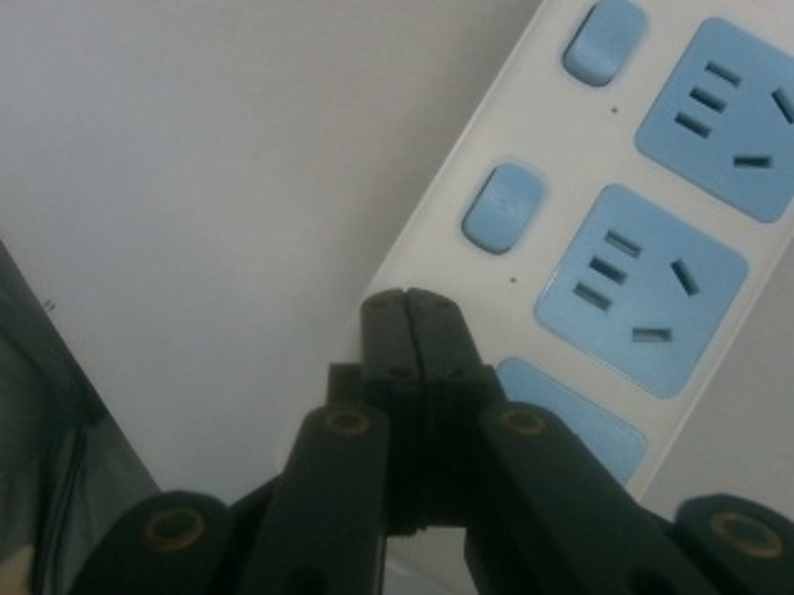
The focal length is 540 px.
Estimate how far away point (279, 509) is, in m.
0.056
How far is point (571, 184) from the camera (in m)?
0.112
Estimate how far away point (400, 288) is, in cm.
11.0
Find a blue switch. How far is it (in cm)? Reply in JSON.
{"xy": [509, 199], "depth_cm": 11.0}
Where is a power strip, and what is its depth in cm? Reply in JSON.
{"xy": [626, 189], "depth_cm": 11.1}
